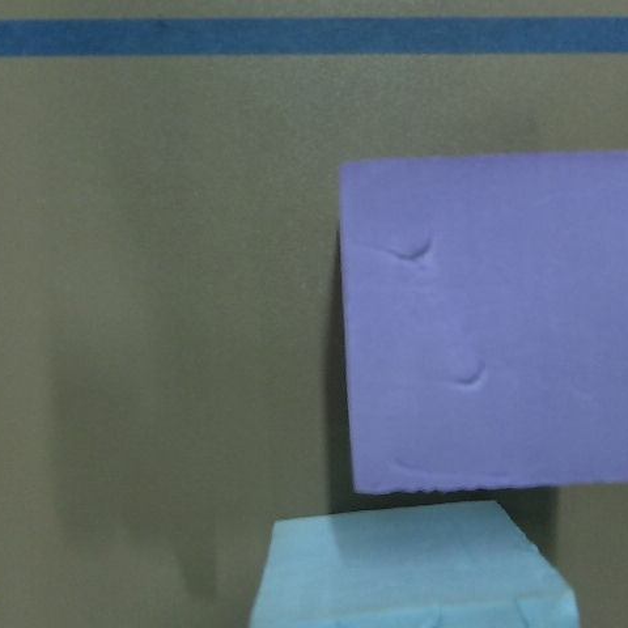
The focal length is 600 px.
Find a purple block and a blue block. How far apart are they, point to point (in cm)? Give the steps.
Purple block: pixel (514, 326), depth ≈ 10.8 cm
Blue block: pixel (450, 565), depth ≈ 12.4 cm
Difference in the image plane ≈ 5.0 cm
Depth difference = 12.4 − 10.8 = 1.6 cm
Straight-line distance = √(difference in the image plane² + depth difference²) = √(5.0² + 1.6²) = 5.2 cm
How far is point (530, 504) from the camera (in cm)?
17.1
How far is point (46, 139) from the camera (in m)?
0.168
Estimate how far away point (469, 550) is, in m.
0.131
